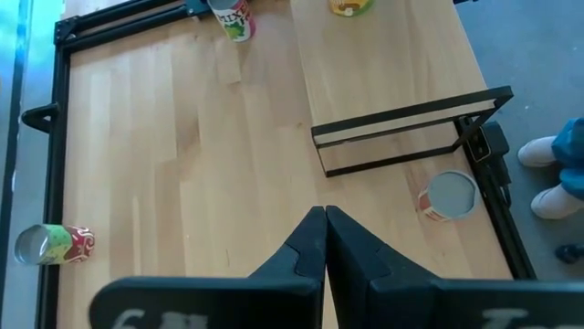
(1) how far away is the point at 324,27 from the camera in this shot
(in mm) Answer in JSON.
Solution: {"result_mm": 384}
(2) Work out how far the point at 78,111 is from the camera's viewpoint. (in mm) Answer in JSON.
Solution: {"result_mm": 613}
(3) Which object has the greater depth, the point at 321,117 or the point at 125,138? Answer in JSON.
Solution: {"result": "point at 125,138"}
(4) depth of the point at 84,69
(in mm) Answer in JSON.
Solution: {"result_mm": 643}
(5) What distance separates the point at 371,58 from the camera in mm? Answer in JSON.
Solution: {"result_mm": 360}
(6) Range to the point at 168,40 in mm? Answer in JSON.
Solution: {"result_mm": 623}
